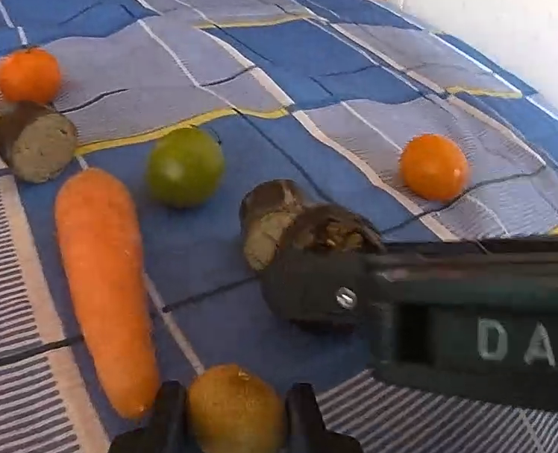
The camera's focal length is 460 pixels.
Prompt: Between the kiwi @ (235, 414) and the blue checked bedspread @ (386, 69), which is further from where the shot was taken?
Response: Comparing how far the blue checked bedspread @ (386, 69) and the kiwi @ (235, 414) are from the camera, the farther is the blue checked bedspread.

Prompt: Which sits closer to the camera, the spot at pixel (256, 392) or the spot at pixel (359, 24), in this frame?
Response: Between the spot at pixel (256, 392) and the spot at pixel (359, 24), the one closer to the camera is the spot at pixel (256, 392).

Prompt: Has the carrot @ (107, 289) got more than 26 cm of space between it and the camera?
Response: no

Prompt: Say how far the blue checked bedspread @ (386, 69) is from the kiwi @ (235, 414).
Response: The distance of the blue checked bedspread @ (386, 69) from the kiwi @ (235, 414) is about 34.0 cm.

